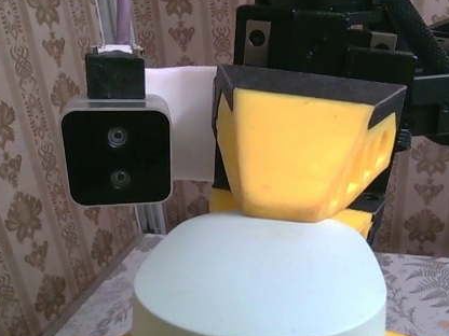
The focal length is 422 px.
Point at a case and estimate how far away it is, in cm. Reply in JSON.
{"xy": [257, 333], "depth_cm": 5.2}
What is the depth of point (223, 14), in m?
0.689
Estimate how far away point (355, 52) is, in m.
0.142
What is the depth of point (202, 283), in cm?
6.0
